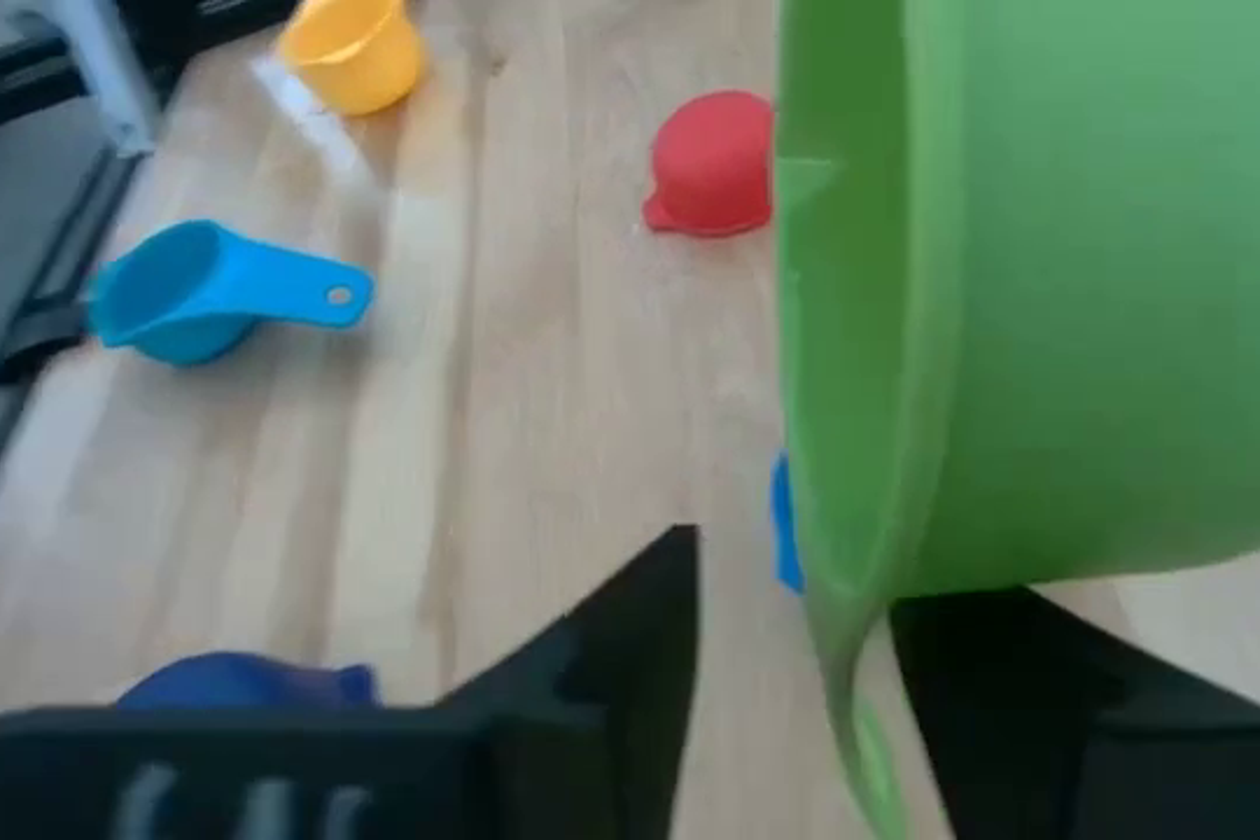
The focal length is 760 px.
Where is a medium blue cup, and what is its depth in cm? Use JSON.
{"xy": [204, 281], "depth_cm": 32.3}
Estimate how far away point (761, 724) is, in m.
0.199
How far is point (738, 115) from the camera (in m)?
0.289
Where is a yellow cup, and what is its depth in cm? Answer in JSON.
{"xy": [348, 43], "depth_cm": 41.0}
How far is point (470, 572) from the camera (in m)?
0.247
